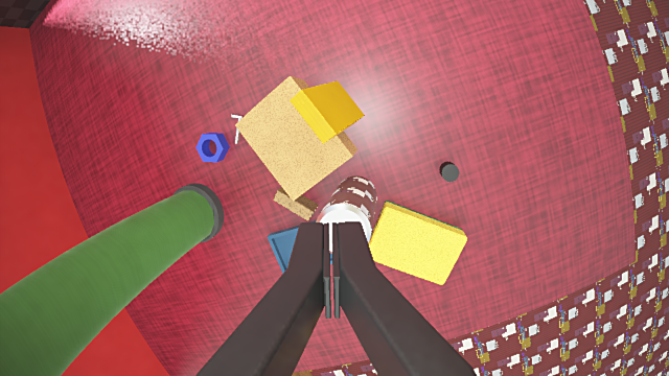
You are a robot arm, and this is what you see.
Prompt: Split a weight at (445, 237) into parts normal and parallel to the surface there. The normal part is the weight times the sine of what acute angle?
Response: about 89 degrees

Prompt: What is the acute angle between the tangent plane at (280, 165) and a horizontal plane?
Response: about 0 degrees

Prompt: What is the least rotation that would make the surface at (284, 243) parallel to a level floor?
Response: about 0 degrees

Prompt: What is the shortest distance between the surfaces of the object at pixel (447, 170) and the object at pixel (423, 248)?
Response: about 0.054 m

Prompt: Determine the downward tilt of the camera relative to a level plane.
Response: about 73 degrees

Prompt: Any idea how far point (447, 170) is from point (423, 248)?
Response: about 0.101 m

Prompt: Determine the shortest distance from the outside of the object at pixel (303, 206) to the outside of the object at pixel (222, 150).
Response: about 0.096 m

